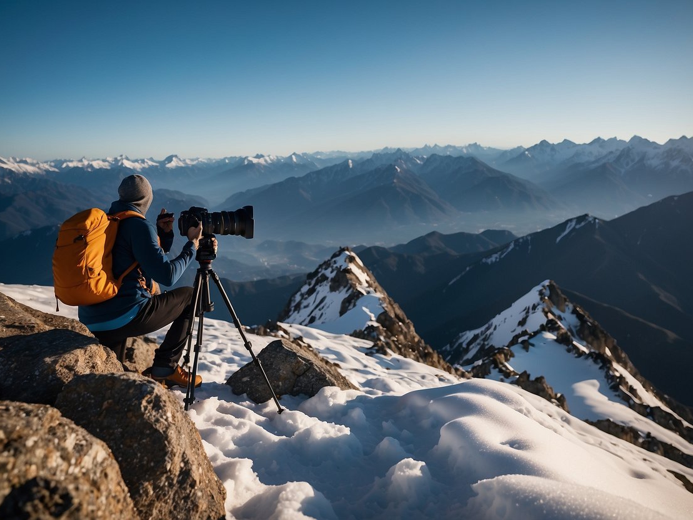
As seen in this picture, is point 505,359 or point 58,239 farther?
point 505,359

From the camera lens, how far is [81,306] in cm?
491

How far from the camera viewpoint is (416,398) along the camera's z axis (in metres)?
6.90

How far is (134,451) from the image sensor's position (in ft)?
10.5

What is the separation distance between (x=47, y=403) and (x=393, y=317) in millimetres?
32944

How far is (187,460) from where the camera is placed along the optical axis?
3421 millimetres

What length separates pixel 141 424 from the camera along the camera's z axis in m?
3.28

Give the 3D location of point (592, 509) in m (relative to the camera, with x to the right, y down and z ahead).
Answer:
(2.20, 2.23, 3.21)

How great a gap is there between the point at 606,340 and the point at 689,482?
150ft

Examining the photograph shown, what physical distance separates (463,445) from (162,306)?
460cm

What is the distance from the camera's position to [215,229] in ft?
17.9

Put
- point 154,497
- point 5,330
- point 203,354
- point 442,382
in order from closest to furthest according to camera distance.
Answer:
point 154,497 < point 5,330 < point 203,354 < point 442,382

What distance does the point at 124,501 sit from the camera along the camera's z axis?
2714mm

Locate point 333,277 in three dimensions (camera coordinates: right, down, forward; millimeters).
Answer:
(-1789, 2615, 51619)

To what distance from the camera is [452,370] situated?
2312 cm

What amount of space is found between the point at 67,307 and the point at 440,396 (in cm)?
1788

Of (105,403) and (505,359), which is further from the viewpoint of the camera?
(505,359)

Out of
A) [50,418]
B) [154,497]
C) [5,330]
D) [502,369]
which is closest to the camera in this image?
[50,418]

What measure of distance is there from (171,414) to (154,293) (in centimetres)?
267

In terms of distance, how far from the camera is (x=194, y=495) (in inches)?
132

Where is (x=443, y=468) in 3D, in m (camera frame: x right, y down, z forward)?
(1.26, 2.71, 4.69)

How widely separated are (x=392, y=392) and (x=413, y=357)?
1635 centimetres
